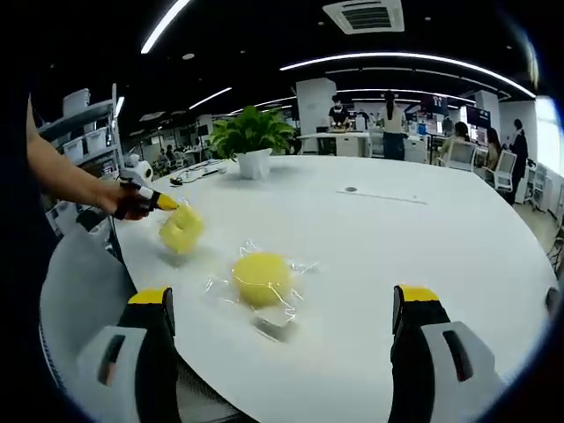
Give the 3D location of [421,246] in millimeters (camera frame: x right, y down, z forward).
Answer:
(262, 72, 275)

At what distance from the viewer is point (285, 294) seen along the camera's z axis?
22.7 cm

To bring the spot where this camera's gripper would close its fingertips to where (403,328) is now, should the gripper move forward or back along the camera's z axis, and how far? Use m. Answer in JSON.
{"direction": "back", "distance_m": 0.069}

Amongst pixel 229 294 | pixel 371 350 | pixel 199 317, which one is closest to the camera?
pixel 371 350

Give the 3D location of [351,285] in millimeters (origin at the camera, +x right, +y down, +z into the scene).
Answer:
(98, 112, 240)

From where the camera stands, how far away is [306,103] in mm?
4944

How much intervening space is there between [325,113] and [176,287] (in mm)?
5610

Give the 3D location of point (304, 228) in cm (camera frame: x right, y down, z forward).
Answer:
(4.6, 4.4, 40.1)

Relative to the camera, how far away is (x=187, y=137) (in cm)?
534.4

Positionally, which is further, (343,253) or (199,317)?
(343,253)

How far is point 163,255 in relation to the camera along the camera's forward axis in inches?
14.14

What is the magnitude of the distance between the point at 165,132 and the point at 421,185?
6.726 m

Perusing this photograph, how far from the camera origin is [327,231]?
378 mm

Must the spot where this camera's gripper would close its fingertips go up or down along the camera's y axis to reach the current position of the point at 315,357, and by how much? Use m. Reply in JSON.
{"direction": "down", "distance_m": 0.107}

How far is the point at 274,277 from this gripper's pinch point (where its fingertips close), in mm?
108

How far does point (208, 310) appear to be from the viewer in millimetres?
224

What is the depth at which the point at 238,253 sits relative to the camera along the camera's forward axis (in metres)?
0.347

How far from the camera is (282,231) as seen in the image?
404mm

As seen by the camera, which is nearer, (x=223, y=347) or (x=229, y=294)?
(x=223, y=347)

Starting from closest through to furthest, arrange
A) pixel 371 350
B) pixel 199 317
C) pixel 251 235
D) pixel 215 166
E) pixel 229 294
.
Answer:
pixel 371 350, pixel 199 317, pixel 229 294, pixel 251 235, pixel 215 166

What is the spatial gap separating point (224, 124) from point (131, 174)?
49.4cm

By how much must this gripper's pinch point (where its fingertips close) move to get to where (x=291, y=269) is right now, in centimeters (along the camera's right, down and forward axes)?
(0.2, 4.4, 16.5)

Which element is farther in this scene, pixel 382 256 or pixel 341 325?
pixel 382 256

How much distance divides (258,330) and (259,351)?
0.031 m

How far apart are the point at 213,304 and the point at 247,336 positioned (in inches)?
3.07

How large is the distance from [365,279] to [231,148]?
724 mm

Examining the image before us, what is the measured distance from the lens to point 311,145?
438.1 cm
